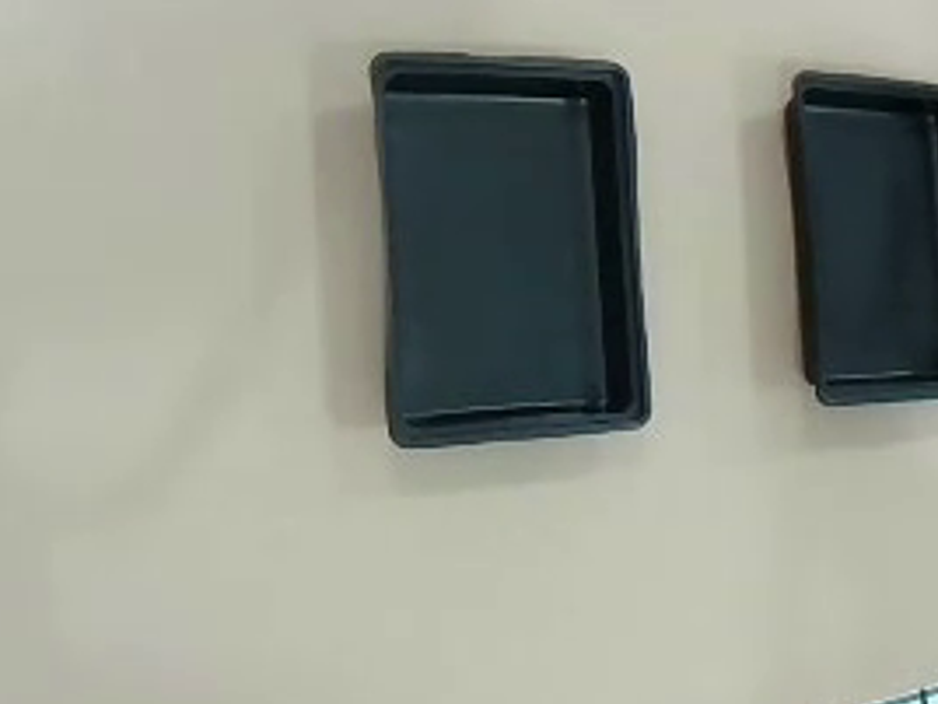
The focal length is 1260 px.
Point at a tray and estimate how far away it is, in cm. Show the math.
Location: (505, 155)
Endpoints: (387, 251), (635, 240)
Span in the image = sqrt((635 - 387)**2 + (251 - 240)**2) = 248 px
Real span ~ 12.8 cm
Distance = focal length * real span / span in the image = 1260 * 12.8 / 248 = 65.0 cm
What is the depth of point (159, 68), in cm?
55.3
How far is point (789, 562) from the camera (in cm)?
72.6
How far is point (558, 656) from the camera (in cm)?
66.5
